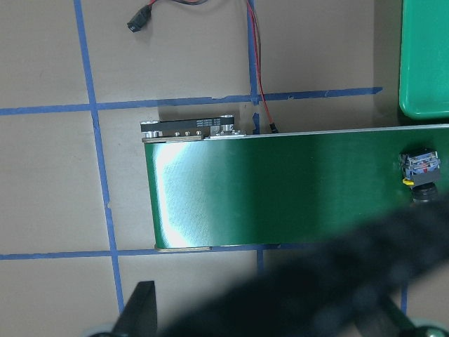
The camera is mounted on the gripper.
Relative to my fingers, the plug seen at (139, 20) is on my left.
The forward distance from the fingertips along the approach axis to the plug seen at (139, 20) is 30.5 centimeters.
